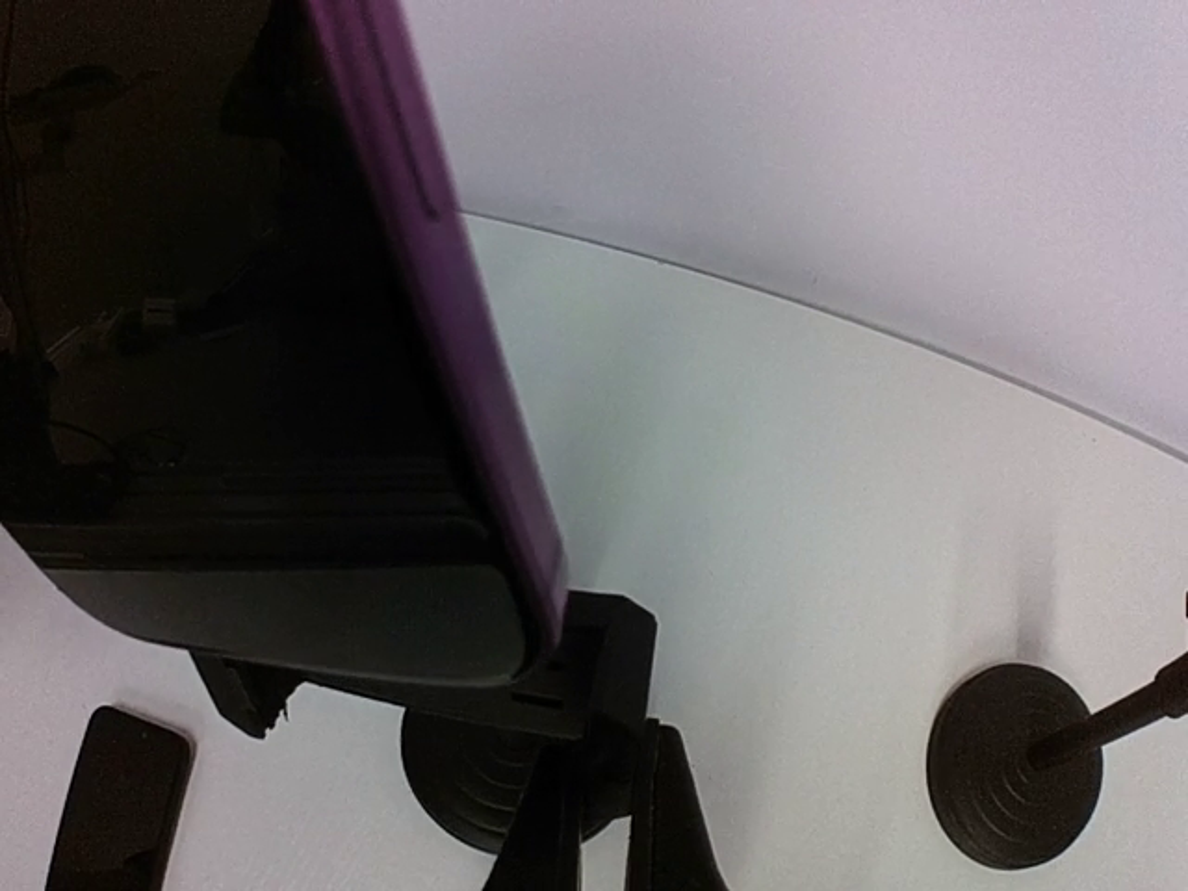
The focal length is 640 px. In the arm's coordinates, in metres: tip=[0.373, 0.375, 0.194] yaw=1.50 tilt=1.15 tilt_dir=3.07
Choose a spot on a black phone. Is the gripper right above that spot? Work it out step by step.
Black phone: pixel (125, 793)
Going straight down, the gripper lands at: (577, 772)
Gap right in the picture ≈ -0.234 m
Gap up in the picture ≈ -0.003 m
Picture right, in the arm's axes = (cos(yaw), sin(yaw)) = (cos(1.50), sin(1.50)) = (0.071, 0.997)
Picture up, in the arm's axes = (-sin(yaw), cos(yaw)) = (-0.997, 0.071)
Move = gap right × picture right + gap up × picture up = -0.234 × (0.071, 0.997) + (-0.003) × (-0.997, 0.071) = (-0.014, -0.234) m
Goal = tip + move = (0.373, 0.375) + (-0.014, -0.234) = (0.359, 0.141) m
Length of the move = √((-0.014)² + (-0.234)²) = 0.234 m
Lined up (within 0.02 m)? 0.234 ≥ 0.02, so no
